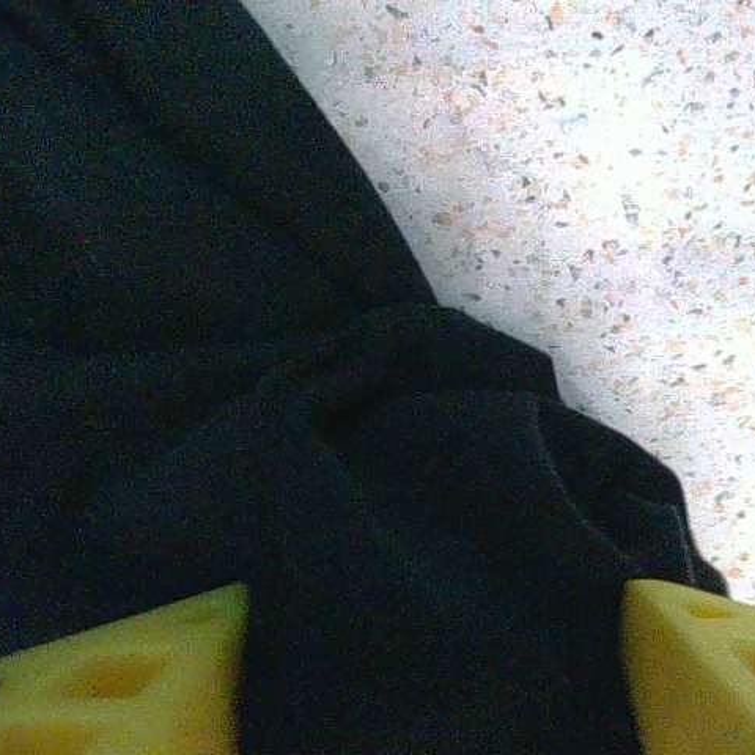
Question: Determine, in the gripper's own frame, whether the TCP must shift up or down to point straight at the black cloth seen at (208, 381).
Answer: up

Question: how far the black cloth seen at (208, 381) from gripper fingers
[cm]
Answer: 6.2 cm

